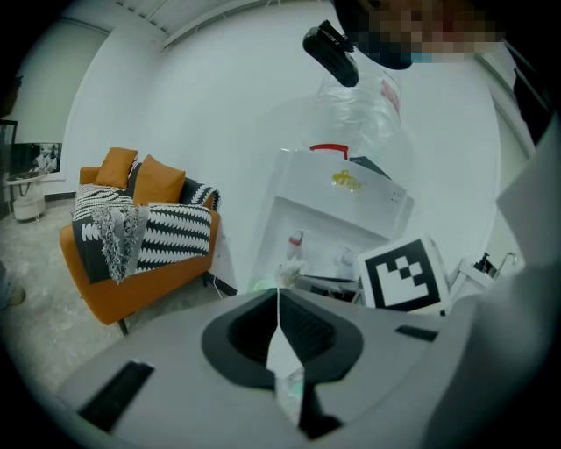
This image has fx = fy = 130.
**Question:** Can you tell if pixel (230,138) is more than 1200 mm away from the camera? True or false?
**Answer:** false

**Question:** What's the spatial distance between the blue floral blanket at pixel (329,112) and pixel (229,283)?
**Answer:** I don't see any blue floral blanket in this image.

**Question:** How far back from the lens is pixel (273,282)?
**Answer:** approximately 319 mm

